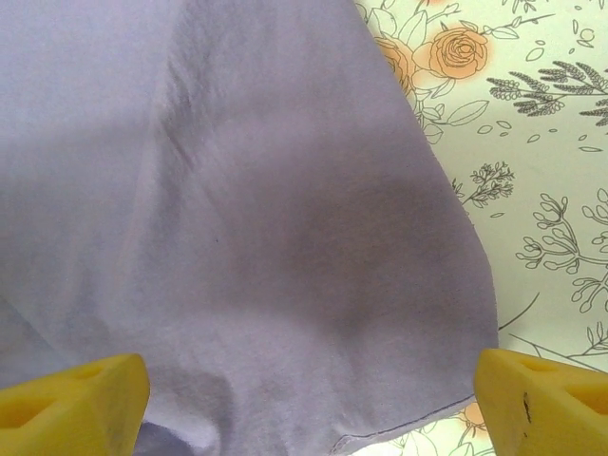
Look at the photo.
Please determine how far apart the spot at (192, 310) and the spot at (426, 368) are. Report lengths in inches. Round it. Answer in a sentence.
In the real scene, the spot at (192, 310) and the spot at (426, 368) are separated by 4 in, point to point.

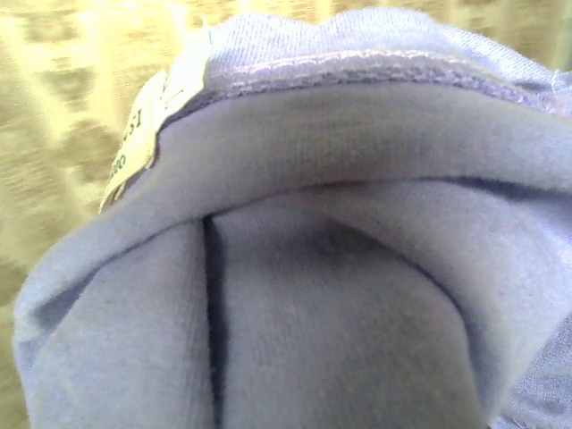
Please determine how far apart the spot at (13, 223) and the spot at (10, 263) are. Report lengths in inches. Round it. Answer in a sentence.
In the real scene, the spot at (13, 223) and the spot at (10, 263) are separated by 2 in, point to point.

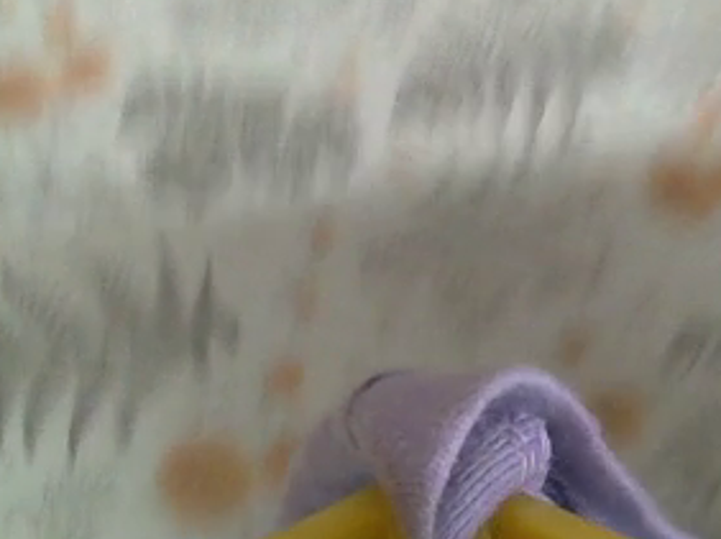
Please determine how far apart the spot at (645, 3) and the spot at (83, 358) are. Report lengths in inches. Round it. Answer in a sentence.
In the real scene, the spot at (645, 3) and the spot at (83, 358) are separated by 15 in, point to point.

